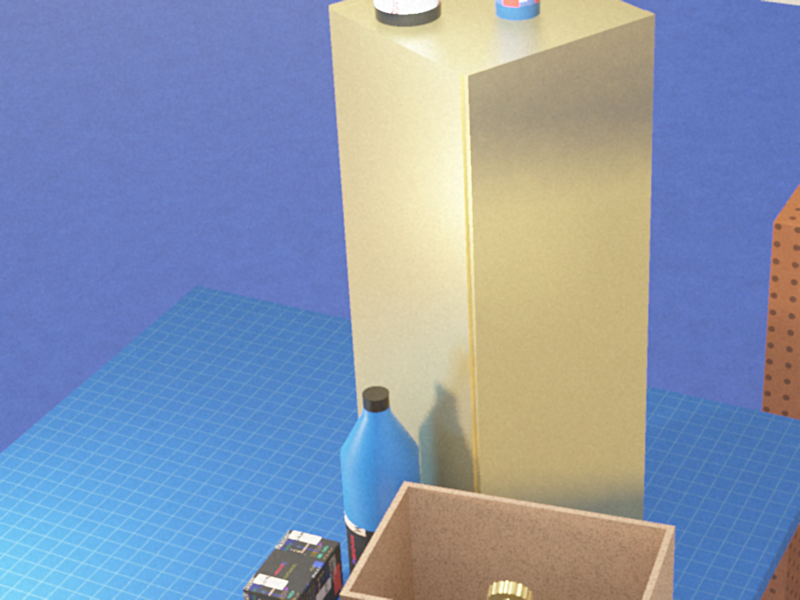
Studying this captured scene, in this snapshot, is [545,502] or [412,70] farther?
[545,502]

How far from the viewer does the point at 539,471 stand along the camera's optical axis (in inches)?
80.42

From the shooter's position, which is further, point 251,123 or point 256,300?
point 251,123

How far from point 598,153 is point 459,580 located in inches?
19.87

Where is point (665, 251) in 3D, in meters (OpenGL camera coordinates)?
(0.691, 0.126, -4.730)

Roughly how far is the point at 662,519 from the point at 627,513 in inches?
4.94

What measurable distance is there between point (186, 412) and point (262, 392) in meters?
0.11

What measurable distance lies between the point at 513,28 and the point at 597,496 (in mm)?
585

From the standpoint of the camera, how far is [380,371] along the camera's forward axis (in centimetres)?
209.8

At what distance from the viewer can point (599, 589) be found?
6.459 ft

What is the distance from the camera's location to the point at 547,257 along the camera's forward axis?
1913mm

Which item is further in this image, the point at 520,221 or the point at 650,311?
the point at 650,311

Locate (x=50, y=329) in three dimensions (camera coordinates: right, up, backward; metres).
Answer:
(-0.873, -0.074, -4.538)

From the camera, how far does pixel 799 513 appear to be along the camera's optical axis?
228.5 centimetres

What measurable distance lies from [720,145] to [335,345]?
282.6cm

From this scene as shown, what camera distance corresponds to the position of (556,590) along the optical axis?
1.99 meters

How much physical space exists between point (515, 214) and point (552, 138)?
0.09 m

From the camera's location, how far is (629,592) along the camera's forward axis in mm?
1957

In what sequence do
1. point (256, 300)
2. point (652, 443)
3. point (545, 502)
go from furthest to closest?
point (256, 300)
point (652, 443)
point (545, 502)

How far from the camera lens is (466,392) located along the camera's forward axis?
6.385 feet

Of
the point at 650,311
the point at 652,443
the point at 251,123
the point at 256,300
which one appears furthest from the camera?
the point at 251,123

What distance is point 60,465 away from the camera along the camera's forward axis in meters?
2.44

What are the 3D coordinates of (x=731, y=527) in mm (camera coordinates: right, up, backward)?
(411, -282, -2254)
